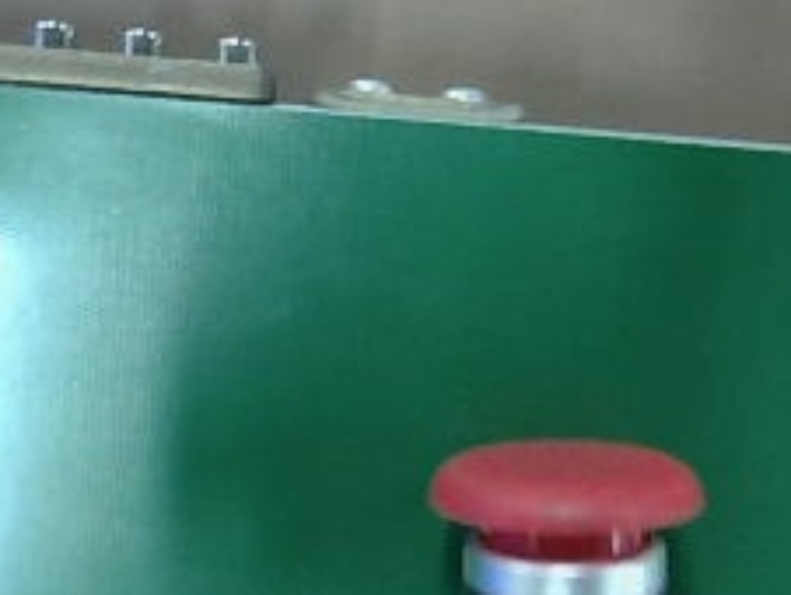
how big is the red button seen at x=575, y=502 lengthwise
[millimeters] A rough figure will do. Somewhere around 41 mm.
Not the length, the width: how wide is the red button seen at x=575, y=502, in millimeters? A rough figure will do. It's about 18 mm across.
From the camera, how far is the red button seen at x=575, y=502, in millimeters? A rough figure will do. 242 mm, roughly.
